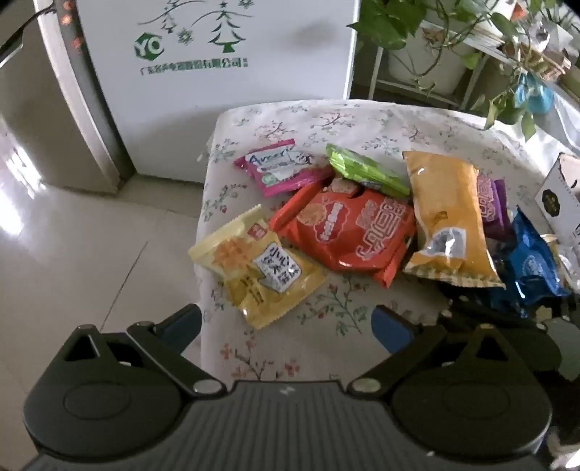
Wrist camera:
If some code reports x(the green packet at pixel 366,170) < x(the pale yellow packet at pixel 257,268) for this photo, which way across the image, right or left, does its x-axis run?
=> left
To correct an aim that landed on the green packet at pixel 366,170 when the pale yellow packet at pixel 257,268 was the target, which way in the image should it move, right or left?
=> left
